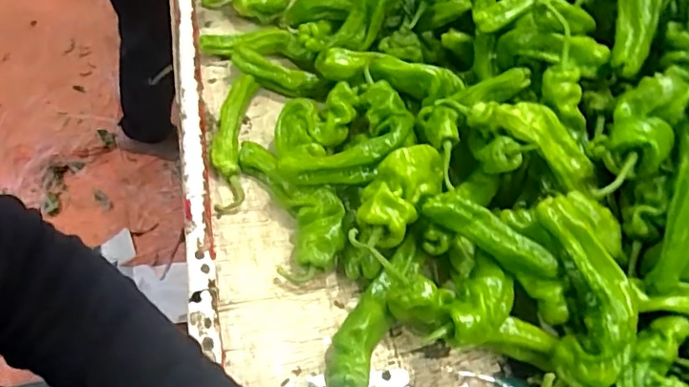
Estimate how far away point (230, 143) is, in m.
0.584
